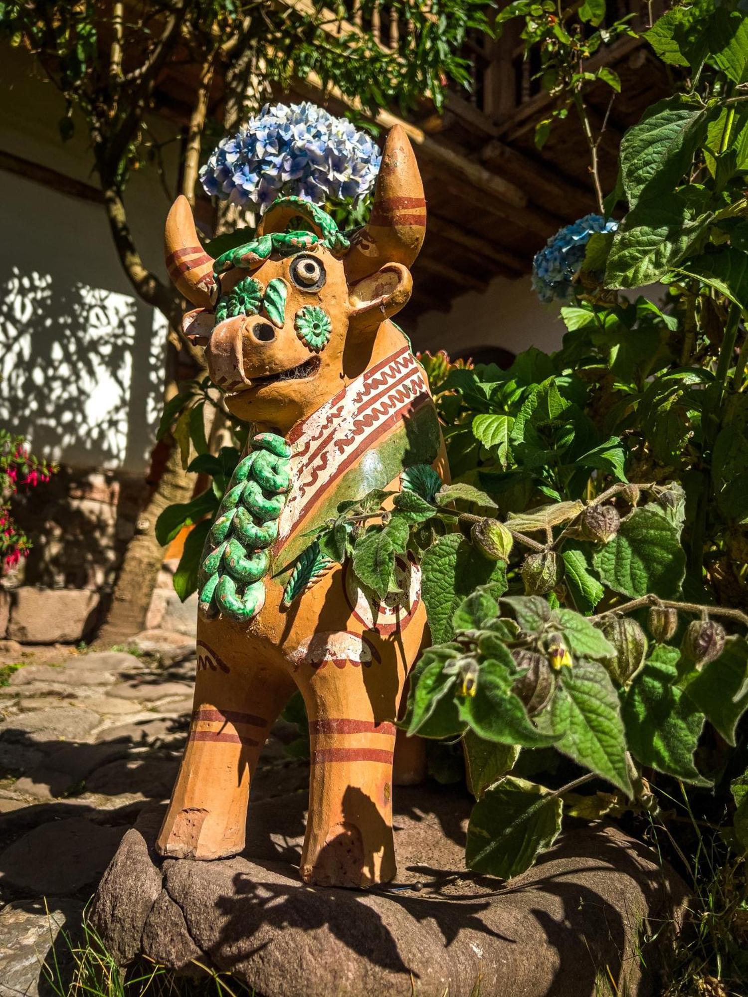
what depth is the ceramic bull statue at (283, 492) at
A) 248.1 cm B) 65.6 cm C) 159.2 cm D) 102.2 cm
D
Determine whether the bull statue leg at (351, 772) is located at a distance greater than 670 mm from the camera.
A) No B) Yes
B
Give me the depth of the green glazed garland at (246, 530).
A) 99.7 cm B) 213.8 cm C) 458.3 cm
A
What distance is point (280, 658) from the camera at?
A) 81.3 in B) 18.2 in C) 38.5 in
C
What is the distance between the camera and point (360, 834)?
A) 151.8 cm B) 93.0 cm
B
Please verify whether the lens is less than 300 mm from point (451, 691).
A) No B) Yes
A
